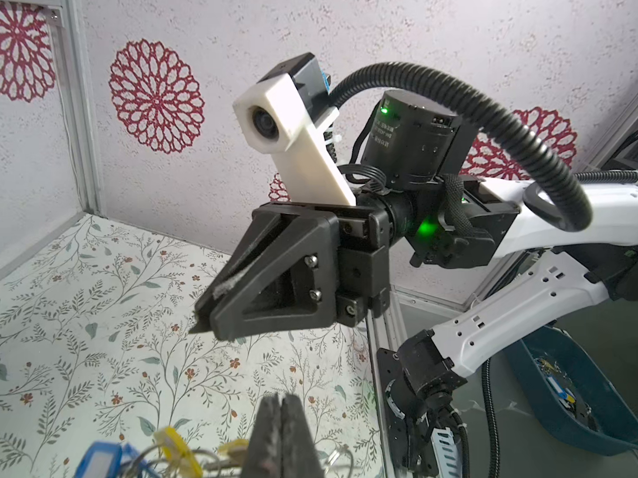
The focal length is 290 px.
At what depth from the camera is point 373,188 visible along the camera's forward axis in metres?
0.225

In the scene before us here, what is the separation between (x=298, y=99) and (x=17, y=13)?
63.2 centimetres

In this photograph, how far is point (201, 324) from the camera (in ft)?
0.498

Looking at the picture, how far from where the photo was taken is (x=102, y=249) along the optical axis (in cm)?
58.3

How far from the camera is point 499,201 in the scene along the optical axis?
11.43 inches

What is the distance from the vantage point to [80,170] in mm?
636

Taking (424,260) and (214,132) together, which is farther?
(214,132)

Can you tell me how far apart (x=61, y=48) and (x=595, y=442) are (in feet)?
3.886

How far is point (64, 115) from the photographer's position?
572 mm

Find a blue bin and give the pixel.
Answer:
[575,393]

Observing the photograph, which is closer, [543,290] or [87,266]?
[543,290]

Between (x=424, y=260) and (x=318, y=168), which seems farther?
(x=424, y=260)

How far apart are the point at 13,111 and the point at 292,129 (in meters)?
0.638

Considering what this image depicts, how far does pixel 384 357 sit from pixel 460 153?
0.457m

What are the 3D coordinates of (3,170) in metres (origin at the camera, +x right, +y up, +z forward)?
(-0.579, 0.119, 0.468)

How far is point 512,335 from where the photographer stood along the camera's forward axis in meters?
0.429

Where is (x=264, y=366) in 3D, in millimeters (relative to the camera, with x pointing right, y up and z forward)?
(-99, -212, 509)

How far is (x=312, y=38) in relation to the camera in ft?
1.751
